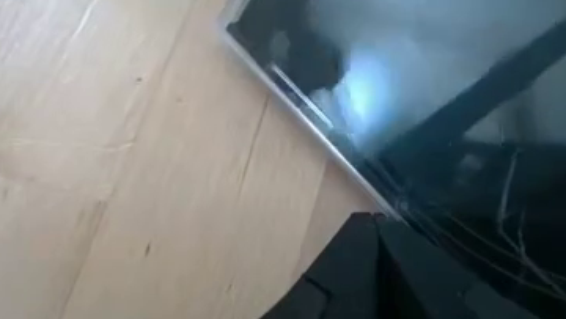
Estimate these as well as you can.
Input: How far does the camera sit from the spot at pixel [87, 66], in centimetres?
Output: About 13.1 centimetres
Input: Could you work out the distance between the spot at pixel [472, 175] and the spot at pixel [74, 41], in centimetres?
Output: About 10.3 centimetres
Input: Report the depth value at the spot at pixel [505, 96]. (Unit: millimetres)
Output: About 107 millimetres
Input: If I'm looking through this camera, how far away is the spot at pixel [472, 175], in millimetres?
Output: About 103 millimetres
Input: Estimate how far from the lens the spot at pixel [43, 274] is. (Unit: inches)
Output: About 4.4 inches
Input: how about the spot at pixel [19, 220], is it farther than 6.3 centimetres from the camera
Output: Yes
